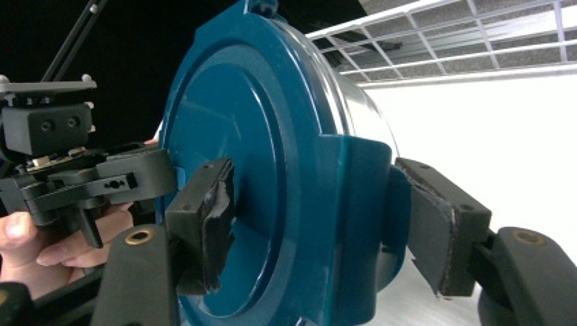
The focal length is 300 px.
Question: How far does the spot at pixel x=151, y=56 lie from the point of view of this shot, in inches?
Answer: 37 inches from the camera.

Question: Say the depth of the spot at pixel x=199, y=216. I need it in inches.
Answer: Close to 3 inches.

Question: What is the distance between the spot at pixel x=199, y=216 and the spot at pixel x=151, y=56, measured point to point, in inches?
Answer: Estimated: 41 inches.

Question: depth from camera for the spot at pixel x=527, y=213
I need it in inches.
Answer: About 10 inches from the camera.

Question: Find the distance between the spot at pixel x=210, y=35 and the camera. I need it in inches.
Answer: I'd estimate 6 inches.

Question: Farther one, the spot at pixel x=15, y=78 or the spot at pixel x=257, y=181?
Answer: The spot at pixel x=15, y=78 is further.

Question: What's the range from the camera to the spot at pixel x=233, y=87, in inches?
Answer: Its depth is about 5 inches.

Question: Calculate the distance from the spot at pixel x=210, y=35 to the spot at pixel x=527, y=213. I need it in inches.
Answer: roughly 12 inches

